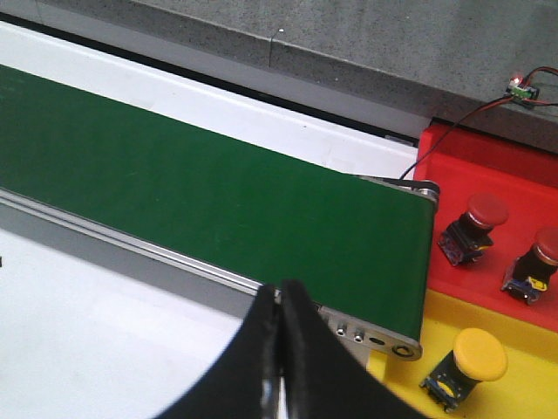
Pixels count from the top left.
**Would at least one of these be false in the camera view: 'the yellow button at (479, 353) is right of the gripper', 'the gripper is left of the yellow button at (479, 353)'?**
no

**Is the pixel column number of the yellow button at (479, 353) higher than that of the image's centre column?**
yes

